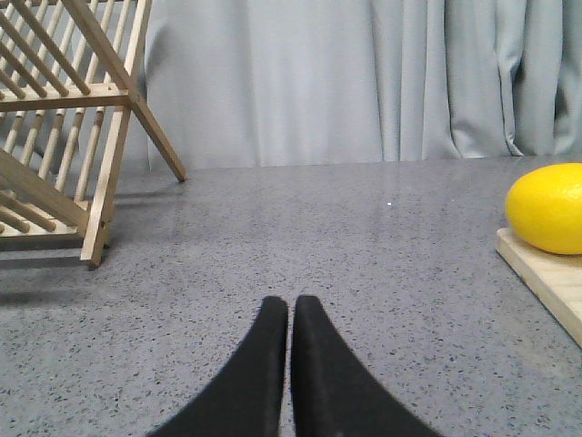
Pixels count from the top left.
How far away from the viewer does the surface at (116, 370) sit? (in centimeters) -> about 26.7 cm
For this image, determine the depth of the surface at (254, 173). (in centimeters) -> about 68.6 cm
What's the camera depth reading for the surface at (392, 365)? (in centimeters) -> about 25.7 cm
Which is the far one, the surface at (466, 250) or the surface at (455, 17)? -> the surface at (455, 17)
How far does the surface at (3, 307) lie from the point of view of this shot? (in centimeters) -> about 34.7 cm
